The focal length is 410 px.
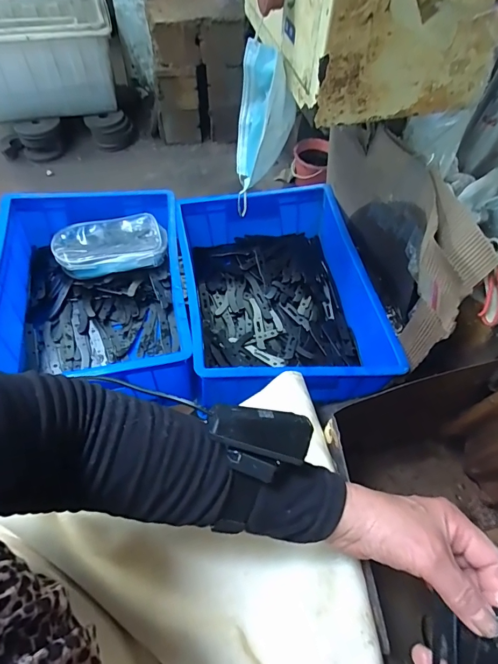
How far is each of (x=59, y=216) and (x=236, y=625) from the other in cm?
71.4

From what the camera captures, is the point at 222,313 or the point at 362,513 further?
the point at 222,313

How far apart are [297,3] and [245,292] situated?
1.508 ft

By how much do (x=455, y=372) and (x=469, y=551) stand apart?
20.8 cm

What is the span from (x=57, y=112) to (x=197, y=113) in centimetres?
71.1

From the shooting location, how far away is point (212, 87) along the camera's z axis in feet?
6.589

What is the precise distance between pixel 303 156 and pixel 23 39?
4.190 ft

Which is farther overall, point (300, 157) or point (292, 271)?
point (300, 157)

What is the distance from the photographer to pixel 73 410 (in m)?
0.262

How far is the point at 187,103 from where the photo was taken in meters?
1.970

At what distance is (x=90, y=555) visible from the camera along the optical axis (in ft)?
1.146

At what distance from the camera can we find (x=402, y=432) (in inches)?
21.67

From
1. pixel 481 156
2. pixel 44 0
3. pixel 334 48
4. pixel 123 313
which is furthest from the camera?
pixel 44 0

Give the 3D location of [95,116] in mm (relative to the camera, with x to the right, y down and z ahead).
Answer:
(-752, -1055, 1990)

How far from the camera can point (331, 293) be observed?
0.770 metres

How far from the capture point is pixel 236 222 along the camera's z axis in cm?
82.2

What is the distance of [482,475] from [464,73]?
0.501m

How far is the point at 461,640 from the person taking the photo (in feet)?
0.931

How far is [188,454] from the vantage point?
28.3cm

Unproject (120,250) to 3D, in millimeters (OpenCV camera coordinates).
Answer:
(-236, -149, 744)

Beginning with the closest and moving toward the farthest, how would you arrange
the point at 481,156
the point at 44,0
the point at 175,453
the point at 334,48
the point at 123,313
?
the point at 175,453
the point at 334,48
the point at 481,156
the point at 123,313
the point at 44,0

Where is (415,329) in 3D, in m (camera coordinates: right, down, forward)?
(0.230, -0.003, 0.561)
